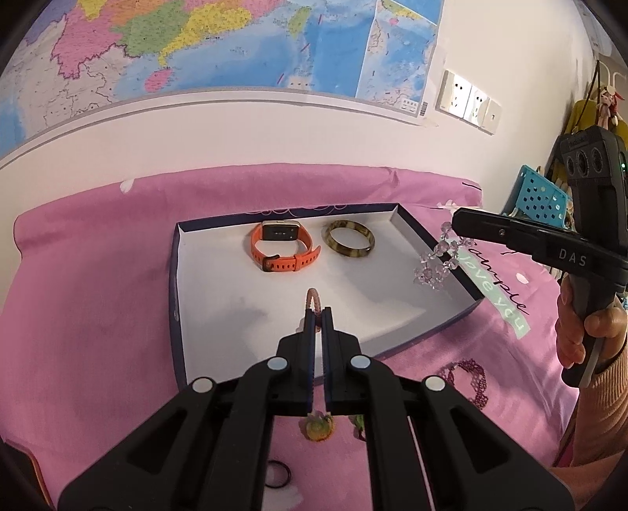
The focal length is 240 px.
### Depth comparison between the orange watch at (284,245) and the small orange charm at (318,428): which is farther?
the orange watch

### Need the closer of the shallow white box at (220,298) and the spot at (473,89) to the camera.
the shallow white box at (220,298)

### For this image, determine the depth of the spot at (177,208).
11.5 inches

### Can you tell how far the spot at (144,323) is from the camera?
6.6 inches

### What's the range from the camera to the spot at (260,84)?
9.8 inches

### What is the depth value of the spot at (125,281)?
7.6 inches

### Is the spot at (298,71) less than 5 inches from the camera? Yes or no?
no

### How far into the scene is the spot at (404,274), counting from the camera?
10.7 inches

